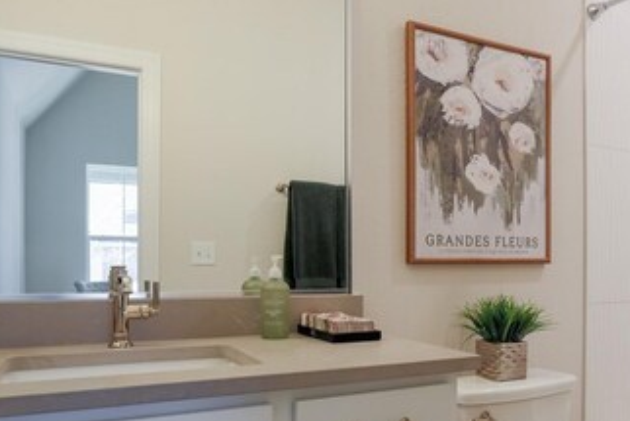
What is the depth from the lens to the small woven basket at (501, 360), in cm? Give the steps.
Edges: (475, 351), (527, 351)
Actual size across the view ≈ 14.8 cm
Apparent size = 527 − 475 = 52 px
Focal length ≈ 590 px
Distance = focal length × actual size ÷ apparent size = 590 × 14.8 ÷ 52 = 167.9 cm
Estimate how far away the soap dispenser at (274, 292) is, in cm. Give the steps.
Edges: (272, 257), (277, 339)
Actual size across the view ≈ 19.7 cm
Apparent size = √((277 − 272)² + (339 − 257)²) = 82 px
Distance = focal length × actual size ÷ apparent size = 590 × 19.7 ÷ 82 = 141.7 cm
